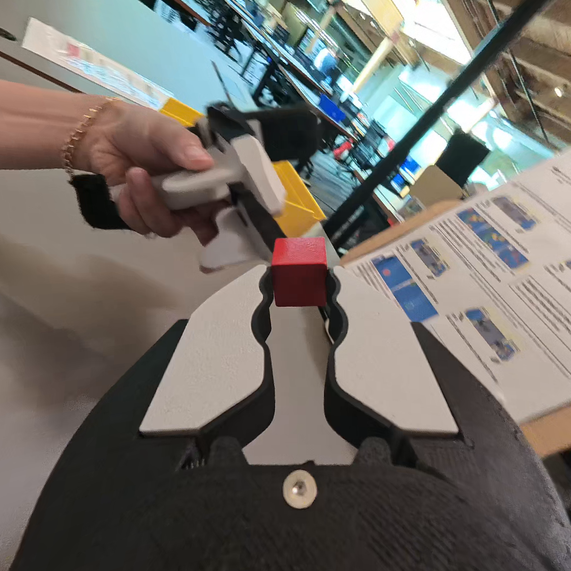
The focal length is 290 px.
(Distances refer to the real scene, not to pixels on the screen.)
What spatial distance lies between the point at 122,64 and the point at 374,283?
0.821 metres

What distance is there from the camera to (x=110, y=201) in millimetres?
207

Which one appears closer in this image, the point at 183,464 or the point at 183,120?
the point at 183,464

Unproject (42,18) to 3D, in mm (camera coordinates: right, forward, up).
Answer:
(-513, 650, 569)

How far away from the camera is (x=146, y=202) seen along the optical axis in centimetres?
20.3

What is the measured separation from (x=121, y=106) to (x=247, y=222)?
125 mm

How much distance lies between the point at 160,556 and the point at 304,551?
0.021m

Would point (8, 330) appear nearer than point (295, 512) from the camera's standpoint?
No

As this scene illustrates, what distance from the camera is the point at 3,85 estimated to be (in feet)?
0.727

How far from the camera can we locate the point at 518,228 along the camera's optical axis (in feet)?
1.261

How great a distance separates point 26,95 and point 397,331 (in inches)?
11.84

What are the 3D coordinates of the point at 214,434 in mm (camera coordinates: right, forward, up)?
(-15, 64, -33)

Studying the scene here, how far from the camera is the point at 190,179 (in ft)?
0.547

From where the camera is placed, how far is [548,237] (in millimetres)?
365

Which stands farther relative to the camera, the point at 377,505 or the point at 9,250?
the point at 9,250

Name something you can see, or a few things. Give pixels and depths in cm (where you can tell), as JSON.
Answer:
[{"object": "yellow box", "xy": [296, 200]}, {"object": "thin chain bracelet", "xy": [77, 136]}, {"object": "printed sheet", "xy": [515, 278], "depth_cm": 35.9}, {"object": "pale table", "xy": [28, 278], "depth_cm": 28.8}, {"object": "red block", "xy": [298, 271], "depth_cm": 12.9}]

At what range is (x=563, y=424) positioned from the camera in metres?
0.285

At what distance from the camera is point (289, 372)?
40.2cm
